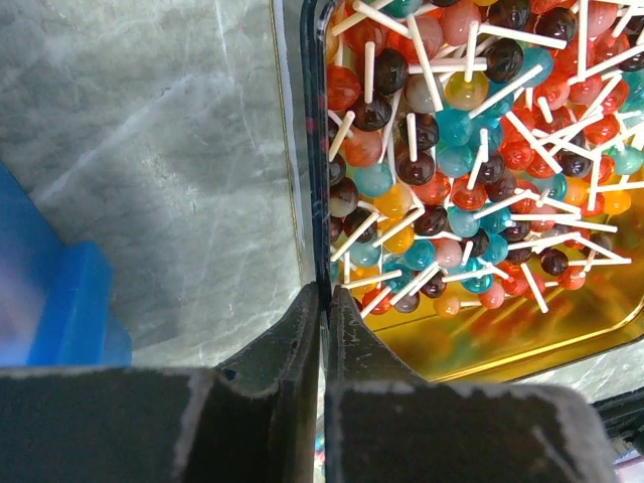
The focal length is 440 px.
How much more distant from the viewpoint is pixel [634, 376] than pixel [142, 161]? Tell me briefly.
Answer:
Roughly 22.2cm.
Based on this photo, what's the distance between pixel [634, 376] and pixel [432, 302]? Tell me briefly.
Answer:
Just about 28.6cm.
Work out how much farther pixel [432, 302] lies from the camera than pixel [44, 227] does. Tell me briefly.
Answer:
Approximately 7.3cm.
